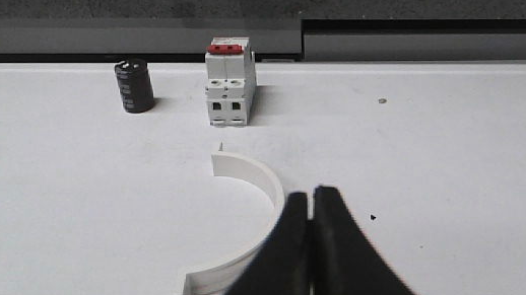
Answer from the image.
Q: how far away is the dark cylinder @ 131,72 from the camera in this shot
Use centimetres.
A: 47.0 cm
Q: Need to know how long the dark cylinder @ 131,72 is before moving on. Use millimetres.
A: 52 mm
